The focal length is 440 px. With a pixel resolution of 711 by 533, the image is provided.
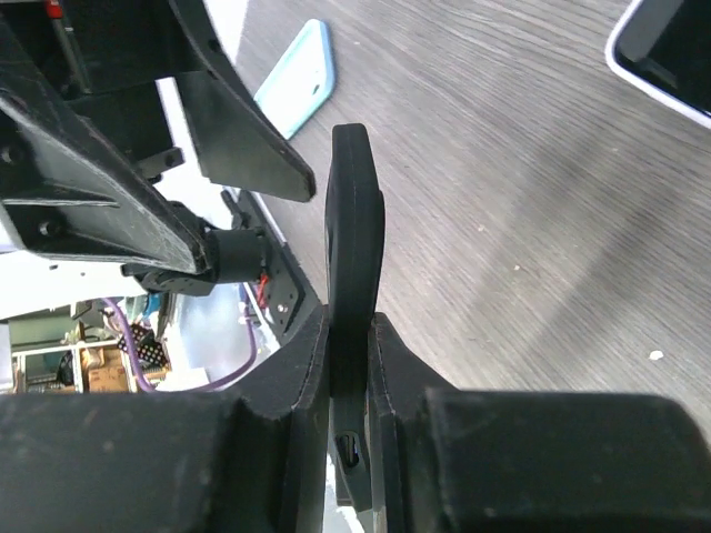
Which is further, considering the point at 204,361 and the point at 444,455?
the point at 204,361

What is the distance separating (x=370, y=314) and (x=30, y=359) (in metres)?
4.598

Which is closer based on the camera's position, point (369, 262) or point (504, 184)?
point (369, 262)

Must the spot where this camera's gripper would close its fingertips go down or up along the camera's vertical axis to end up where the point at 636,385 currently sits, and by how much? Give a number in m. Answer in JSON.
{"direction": "down", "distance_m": 0.037}

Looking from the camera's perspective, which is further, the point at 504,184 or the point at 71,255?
the point at 504,184

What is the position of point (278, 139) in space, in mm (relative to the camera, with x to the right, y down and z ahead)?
(-35, -57, 194)

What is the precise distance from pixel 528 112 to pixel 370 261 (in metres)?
0.178

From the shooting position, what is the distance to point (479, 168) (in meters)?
0.264

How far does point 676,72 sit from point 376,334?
165 millimetres

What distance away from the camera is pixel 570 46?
21.5 cm

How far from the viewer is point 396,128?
32.5cm

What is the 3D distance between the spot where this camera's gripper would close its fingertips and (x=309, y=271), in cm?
30.2

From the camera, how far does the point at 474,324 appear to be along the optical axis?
27.4cm

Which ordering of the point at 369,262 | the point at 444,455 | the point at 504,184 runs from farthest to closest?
the point at 504,184 → the point at 369,262 → the point at 444,455

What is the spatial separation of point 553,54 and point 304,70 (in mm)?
272

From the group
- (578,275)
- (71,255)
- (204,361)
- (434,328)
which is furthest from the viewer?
(204,361)

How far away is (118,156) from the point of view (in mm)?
147

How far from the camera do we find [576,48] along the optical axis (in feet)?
0.699

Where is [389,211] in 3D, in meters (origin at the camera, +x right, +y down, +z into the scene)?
(0.025, -0.042, 0.337)

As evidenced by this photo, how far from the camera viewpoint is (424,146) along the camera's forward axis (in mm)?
302

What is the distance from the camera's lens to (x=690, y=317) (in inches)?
7.09

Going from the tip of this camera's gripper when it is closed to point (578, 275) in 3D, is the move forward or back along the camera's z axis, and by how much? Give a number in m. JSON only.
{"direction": "forward", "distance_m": 0.069}

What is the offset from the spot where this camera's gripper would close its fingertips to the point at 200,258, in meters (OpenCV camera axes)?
(-0.051, -0.021, 0.000)

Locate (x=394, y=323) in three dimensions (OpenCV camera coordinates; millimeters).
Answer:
(29, 45, 337)

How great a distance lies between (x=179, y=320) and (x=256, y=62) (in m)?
0.579

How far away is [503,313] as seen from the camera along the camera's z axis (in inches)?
10.05

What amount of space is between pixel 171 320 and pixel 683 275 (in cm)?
95.4
